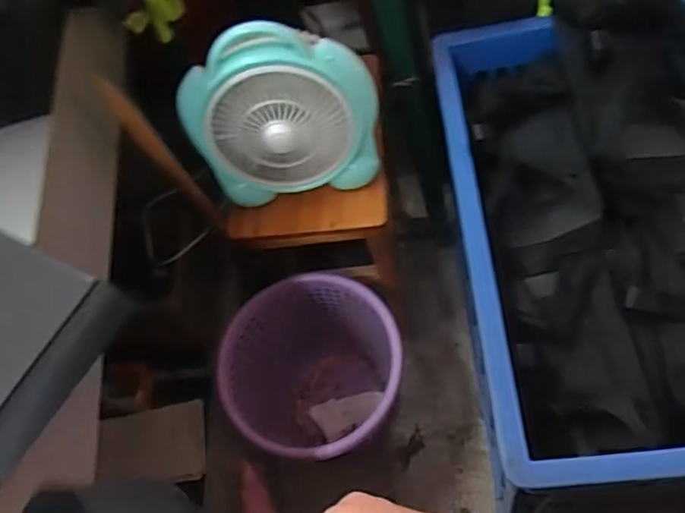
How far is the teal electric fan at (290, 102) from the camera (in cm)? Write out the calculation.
Endpoints: (176, 111), (378, 111)
True size ≈ 25.9 cm
Size in the image = 378 - 176 = 202 px
Focal length ≈ 610 px
Depth = focal length · true size / size in the image = 610 · 25.9 / 202 = 78.2 cm
